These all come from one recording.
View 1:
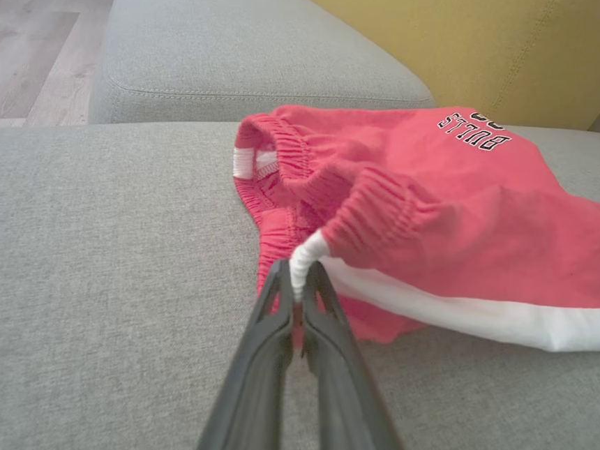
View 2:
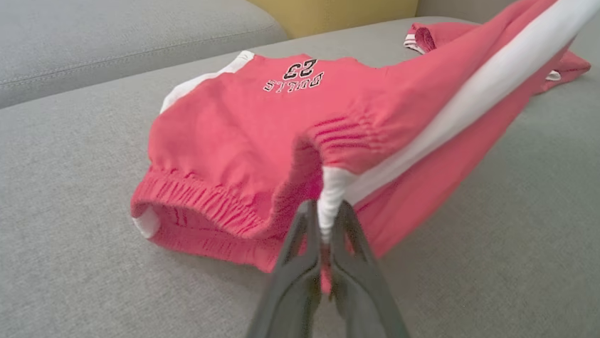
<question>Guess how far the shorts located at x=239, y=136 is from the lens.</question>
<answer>0.246 meters</answer>
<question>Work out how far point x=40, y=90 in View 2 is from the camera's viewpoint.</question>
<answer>0.504 meters</answer>
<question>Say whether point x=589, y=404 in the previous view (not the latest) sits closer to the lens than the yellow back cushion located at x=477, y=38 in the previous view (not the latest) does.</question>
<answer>yes</answer>
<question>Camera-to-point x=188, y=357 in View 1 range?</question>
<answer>0.139 meters</answer>
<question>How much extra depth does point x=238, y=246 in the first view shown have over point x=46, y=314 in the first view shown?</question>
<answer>0.046 meters</answer>
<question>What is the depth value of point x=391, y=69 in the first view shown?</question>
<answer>0.612 meters</answer>
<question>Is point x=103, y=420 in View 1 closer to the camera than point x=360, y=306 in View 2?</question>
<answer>no</answer>
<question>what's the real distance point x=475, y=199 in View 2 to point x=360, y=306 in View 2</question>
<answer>0.228 meters</answer>
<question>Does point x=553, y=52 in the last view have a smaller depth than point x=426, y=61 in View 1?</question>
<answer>yes</answer>
